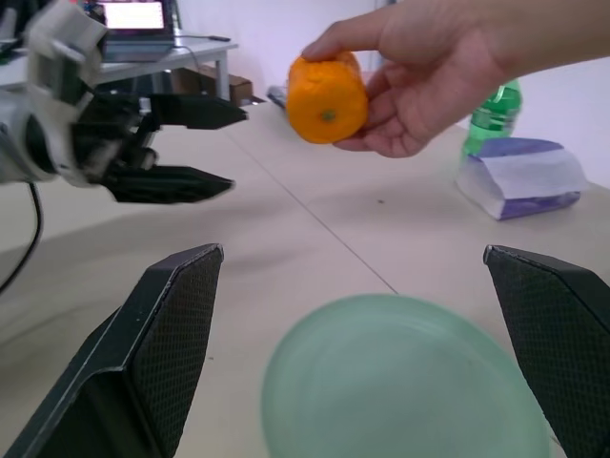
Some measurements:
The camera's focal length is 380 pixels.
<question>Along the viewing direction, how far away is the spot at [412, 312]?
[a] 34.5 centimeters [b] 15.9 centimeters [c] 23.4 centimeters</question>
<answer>a</answer>
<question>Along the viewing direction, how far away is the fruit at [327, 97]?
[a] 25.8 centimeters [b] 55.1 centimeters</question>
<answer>a</answer>
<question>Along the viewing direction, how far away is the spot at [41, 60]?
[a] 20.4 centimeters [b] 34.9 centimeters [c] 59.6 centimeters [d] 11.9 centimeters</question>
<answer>a</answer>
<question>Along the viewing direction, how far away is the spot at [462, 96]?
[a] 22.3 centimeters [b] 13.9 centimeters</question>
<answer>a</answer>
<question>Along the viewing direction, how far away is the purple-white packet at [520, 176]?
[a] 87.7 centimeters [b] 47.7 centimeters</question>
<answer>b</answer>
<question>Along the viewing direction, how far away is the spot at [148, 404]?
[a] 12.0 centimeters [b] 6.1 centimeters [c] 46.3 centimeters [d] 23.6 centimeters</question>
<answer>b</answer>
